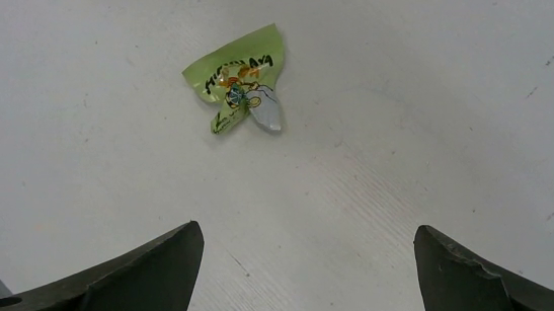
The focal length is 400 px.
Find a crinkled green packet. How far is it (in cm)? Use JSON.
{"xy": [237, 75], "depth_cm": 31.4}
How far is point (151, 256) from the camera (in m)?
0.108
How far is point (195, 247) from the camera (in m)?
0.146
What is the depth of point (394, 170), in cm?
33.0
